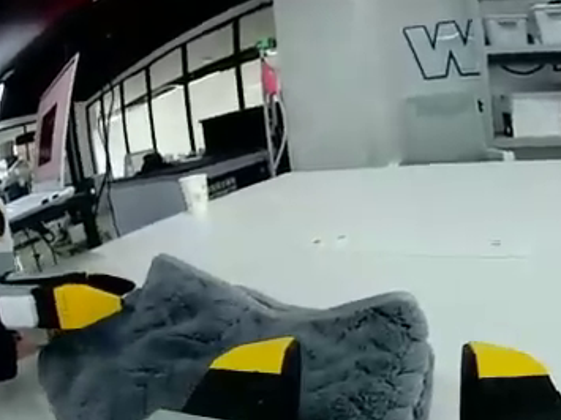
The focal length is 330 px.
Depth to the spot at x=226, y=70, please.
roughly 12.5 feet
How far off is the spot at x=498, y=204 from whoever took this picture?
roughly 1.5 feet
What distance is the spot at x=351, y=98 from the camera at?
roughly 7.9 feet
